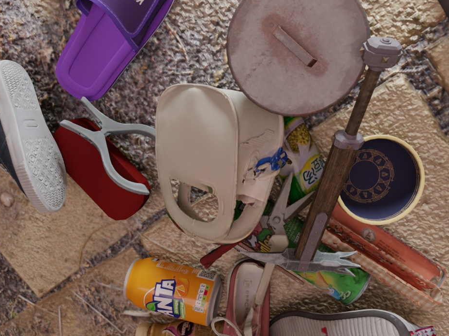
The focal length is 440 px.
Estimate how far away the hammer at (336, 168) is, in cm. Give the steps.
Edges: (387, 37), (292, 270)
Physical size parallel to the image plane ≈ 26.0 cm
Size in pixels = sqrt((387 - 292)^2 + (270 - 37)^2) = 252 px
Depth = focal length * physical size / size in pixels = 440 * 26.0 / 252 = 45.4 cm
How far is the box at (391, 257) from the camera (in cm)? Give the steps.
Edges: (328, 224), (442, 295)
Physical size parallel to the image plane ≈ 18.3 cm
Size in pixels = sqrt((442 - 328)^2 + (295 - 224)^2) = 134 px
Depth = focal length * physical size / size in pixels = 440 * 18.3 / 134 = 60.1 cm
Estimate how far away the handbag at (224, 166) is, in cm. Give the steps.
Edges: (221, 88), (221, 244)
Physical size parallel to the image plane ≈ 20.1 cm
Size in pixels = 244 - 88 = 156 px
Depth = focal length * physical size / size in pixels = 440 * 20.1 / 156 = 56.7 cm
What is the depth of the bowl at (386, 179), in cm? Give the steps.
Edges: (401, 139), (368, 224)
Physical size parallel to the image plane ≈ 11.8 cm
Size in pixels = sqrt((401 - 368)^2 + (224 - 139)^2) = 91 px
Depth = focal length * physical size / size in pixels = 440 * 11.8 / 91 = 57.1 cm
